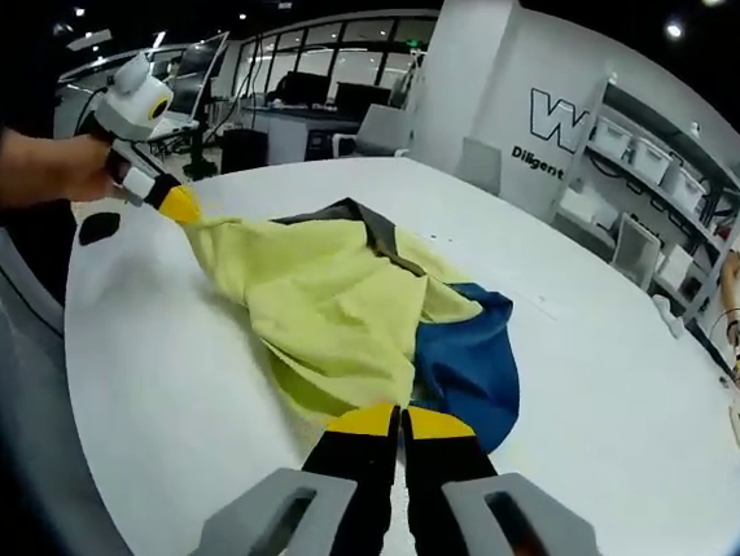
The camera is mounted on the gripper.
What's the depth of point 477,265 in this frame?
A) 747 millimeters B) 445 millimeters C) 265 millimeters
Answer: B
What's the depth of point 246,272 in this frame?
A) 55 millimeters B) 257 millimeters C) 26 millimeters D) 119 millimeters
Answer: B
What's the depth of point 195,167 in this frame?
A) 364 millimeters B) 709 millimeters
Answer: B
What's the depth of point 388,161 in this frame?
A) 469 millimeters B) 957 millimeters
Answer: B
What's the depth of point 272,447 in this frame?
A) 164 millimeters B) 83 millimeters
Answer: A
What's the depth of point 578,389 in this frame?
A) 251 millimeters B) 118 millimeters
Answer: A
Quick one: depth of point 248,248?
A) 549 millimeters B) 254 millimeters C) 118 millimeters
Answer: B
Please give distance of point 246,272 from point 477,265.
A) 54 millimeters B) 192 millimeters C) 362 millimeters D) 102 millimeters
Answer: C
